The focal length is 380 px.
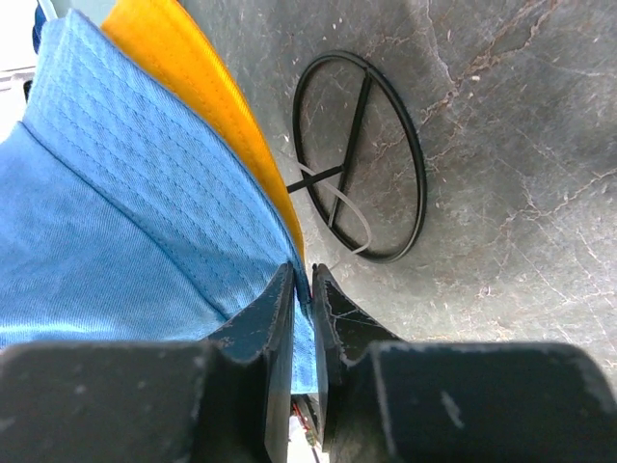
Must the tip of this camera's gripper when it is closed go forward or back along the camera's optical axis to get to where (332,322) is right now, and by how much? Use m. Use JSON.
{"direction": "back", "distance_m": 0.061}

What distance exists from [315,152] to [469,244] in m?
0.147

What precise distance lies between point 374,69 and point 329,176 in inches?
3.43

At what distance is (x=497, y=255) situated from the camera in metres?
0.176

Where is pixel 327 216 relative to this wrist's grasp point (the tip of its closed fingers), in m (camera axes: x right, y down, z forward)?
(0.018, -0.030, 0.168)

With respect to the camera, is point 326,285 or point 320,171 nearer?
point 326,285

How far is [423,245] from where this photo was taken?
222mm

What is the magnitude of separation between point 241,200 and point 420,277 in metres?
0.139

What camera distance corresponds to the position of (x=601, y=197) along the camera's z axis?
12.8cm

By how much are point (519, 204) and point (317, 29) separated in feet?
0.532

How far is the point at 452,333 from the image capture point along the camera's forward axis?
8.94 inches

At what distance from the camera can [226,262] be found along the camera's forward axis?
15.1 cm

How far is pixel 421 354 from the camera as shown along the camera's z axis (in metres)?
0.034

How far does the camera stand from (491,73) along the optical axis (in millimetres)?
147

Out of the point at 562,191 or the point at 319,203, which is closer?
the point at 562,191

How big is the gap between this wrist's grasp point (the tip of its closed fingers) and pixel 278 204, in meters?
0.030

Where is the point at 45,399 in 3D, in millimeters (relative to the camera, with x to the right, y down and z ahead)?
(-22, 14, 31)

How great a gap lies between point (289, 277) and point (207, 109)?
0.072 m

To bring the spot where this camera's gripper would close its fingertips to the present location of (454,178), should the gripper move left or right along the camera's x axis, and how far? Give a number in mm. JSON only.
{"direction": "right", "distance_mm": 73}

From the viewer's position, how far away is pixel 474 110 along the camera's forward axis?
159mm

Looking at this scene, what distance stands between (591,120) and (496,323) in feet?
0.361

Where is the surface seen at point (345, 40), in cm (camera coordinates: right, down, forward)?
(2.1, -11.1, 21.5)

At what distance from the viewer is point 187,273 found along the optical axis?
158mm

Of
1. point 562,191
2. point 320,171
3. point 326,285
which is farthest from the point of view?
point 320,171

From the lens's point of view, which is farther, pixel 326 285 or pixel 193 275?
pixel 193 275

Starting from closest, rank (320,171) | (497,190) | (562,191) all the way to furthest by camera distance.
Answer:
(562,191), (497,190), (320,171)

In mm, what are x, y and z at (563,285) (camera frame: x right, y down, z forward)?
(104, 21, 152)
